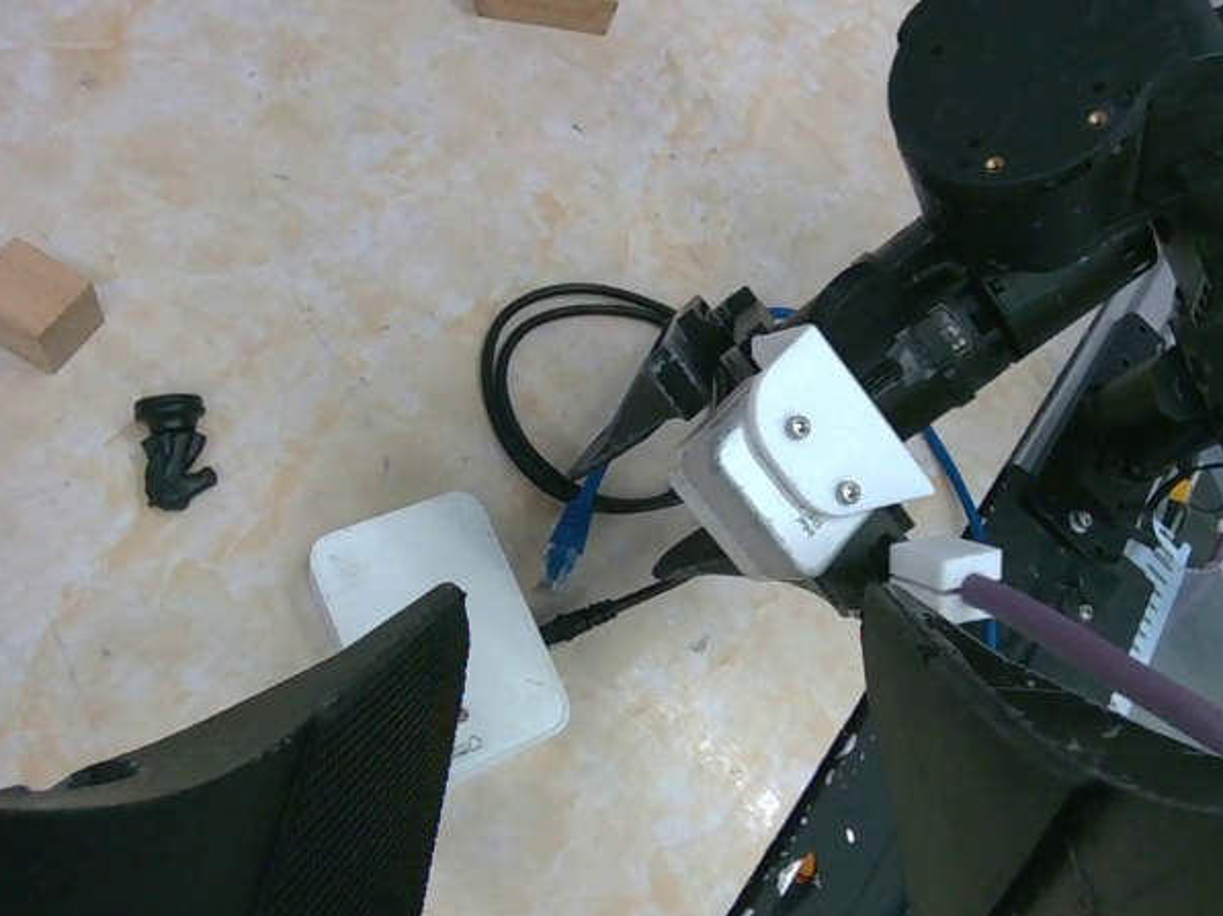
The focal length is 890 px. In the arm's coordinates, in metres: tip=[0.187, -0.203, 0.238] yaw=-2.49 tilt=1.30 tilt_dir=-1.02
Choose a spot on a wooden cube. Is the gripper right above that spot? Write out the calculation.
Wooden cube: pixel (27, 298)
Spot straight below the gripper: (453, 759)
Gap right in the picture ≈ -0.169 m
Gap up in the picture ≈ 0.143 m
Picture right, in the arm's axes = (cos(yaw), sin(yaw)) = (cos(-2.49), sin(-2.49)) = (-0.795, -0.606)
Picture up, in the arm's axes = (-sin(yaw), cos(yaw)) = (0.606, -0.795)
Move = gap right × picture right + gap up × picture up = -0.169 × (-0.795, -0.606) + 0.143 × (0.606, -0.795) = (0.221, -0.011) m
Goal = tip + move = (0.187, -0.203) + (0.221, -0.011) = (0.408, -0.214) m
Distance to move = √(0.221² + (-0.011)²) = 0.221 m
Lined up (within 0.02 m)? 0.221 ≥ 0.02, so no
